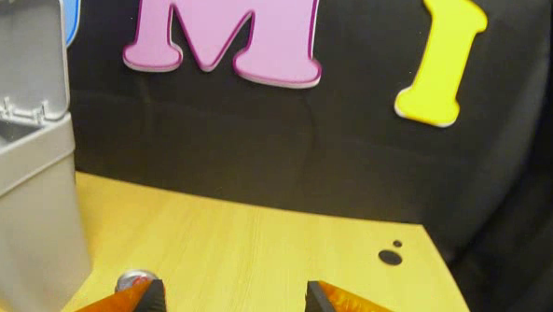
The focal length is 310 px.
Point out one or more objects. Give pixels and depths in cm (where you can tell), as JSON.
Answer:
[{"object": "table", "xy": [278, 241], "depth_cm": 56.4}, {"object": "can", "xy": [136, 278]}]

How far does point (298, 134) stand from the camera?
0.555 meters

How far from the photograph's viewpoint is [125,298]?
4.34 inches

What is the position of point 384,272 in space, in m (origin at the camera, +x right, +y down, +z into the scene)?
(0.223, 0.253, 0.520)

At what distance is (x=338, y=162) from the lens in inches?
23.18

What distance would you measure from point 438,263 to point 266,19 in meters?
0.653

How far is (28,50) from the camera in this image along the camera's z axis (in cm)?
25.2

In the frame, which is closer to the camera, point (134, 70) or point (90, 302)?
point (90, 302)

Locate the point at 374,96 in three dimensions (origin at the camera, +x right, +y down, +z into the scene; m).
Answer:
(0.181, -0.121, 0.512)

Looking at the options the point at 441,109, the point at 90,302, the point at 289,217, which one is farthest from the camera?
the point at 289,217

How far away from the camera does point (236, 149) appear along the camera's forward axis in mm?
575

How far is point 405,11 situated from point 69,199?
61.7cm

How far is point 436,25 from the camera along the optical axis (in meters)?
0.442

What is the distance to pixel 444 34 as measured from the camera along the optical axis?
17.74 inches

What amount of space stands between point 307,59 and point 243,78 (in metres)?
0.114

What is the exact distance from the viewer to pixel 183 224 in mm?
554

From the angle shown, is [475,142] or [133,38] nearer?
[133,38]

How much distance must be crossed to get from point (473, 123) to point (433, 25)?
0.831ft
